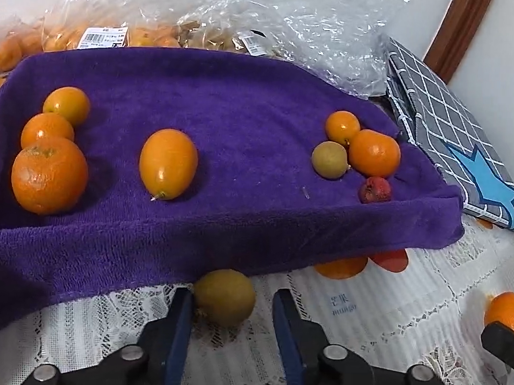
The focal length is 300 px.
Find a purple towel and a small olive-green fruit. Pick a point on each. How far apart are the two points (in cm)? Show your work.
Purple towel: pixel (237, 105), depth ~ 24.1 cm
Small olive-green fruit: pixel (225, 297), depth ~ 10.9 cm
Offset in the image plane ~ 12.7 cm
Depth offset = 24.1 - 10.9 = 13.2 cm
Straight-line distance = sqrt(offset in the image plane**2 + depth offset**2) = sqrt(12.7**2 + 13.2**2) = 18.3 cm
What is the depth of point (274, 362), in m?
0.115
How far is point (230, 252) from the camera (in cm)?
11.9
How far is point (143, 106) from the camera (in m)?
0.213
